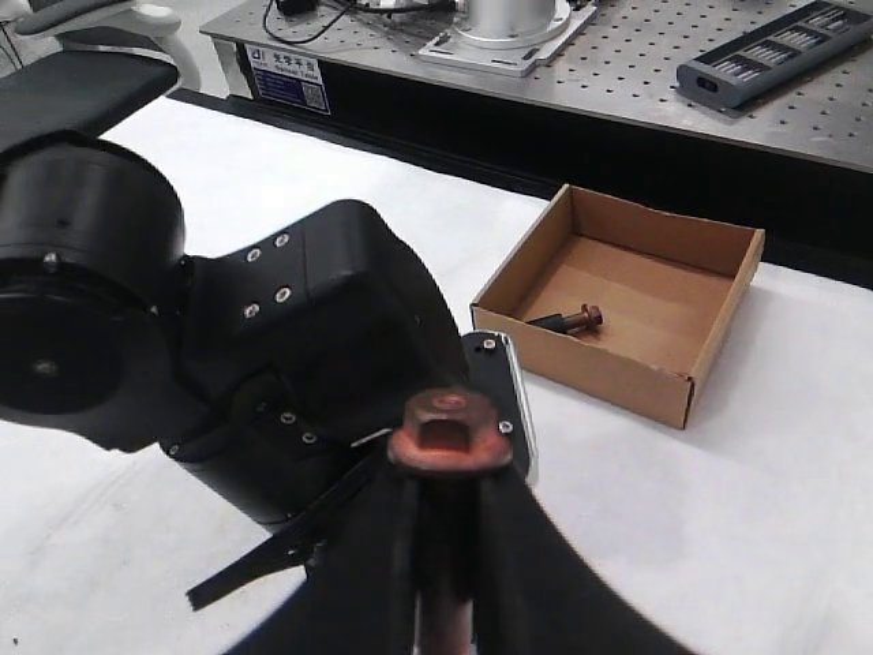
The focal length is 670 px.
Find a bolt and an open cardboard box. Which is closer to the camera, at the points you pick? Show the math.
Bolt: at (448, 434), depth ≈ 10.4 cm
Open cardboard box: at (600, 369), depth ≈ 42.5 cm
Comparison: 10.4 < 42.5
Closer to the camera: bolt
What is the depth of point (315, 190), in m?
0.64
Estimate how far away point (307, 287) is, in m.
0.19
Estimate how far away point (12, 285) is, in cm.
16.2
